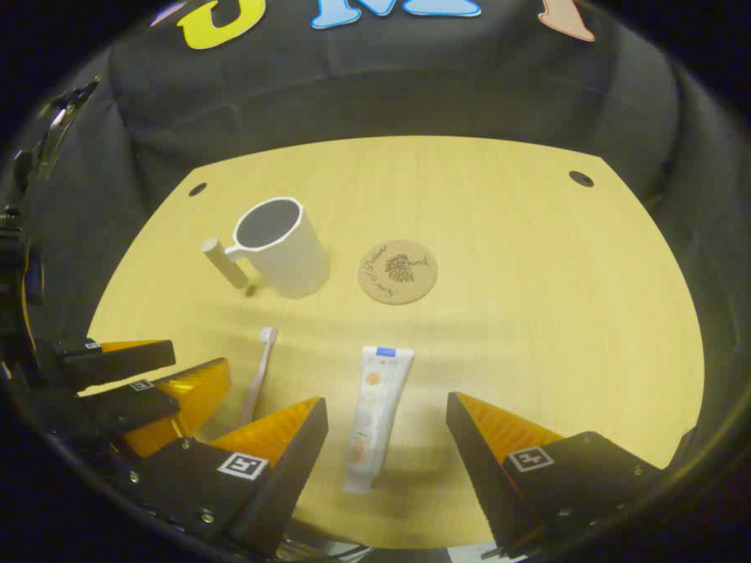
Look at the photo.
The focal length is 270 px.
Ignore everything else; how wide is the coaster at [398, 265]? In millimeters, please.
around 79 mm
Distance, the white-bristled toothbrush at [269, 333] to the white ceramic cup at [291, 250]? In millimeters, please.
around 93 mm
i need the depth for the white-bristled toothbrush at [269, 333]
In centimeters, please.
around 24.2 cm
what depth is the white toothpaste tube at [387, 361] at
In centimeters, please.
around 21.3 cm
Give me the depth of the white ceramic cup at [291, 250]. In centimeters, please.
around 21.1 cm
